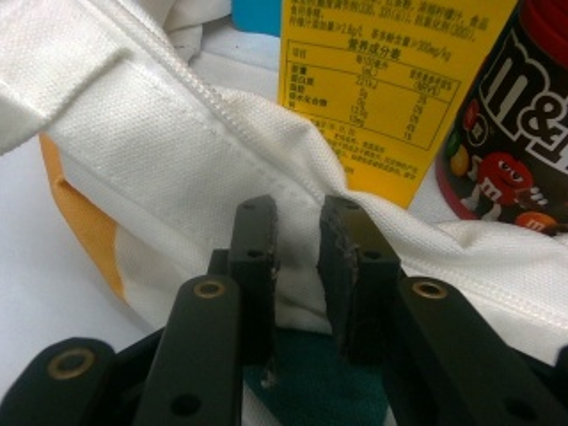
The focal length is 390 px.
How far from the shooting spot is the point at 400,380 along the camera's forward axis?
0.066 metres

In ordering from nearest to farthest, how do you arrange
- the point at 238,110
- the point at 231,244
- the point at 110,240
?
the point at 231,244 < the point at 238,110 < the point at 110,240

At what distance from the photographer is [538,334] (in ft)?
0.292

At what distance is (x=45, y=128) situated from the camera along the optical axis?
0.082 m

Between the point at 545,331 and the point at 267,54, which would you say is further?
the point at 267,54

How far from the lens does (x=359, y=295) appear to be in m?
0.070

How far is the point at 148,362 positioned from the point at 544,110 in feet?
0.344

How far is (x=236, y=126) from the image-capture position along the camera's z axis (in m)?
0.091

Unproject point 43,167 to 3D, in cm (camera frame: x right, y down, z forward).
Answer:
(-9.1, -1.7, 14.0)

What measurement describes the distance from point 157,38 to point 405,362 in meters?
0.084

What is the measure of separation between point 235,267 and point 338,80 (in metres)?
0.052

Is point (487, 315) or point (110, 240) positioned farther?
point (110, 240)

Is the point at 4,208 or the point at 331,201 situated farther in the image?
the point at 4,208

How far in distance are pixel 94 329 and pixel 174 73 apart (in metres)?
0.074

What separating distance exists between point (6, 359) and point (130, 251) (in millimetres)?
44

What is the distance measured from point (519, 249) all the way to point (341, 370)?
56 millimetres

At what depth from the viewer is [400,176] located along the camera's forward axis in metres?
0.100

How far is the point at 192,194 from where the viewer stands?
0.095 m

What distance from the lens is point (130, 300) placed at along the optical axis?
10.4 centimetres

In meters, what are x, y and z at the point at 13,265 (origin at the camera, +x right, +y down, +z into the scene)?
(-0.086, 0.017, 0.116)

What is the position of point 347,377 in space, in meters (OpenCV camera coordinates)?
(0.015, 0.039, 0.092)

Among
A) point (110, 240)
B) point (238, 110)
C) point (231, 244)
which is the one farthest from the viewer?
point (110, 240)

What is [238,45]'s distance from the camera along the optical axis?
191 mm
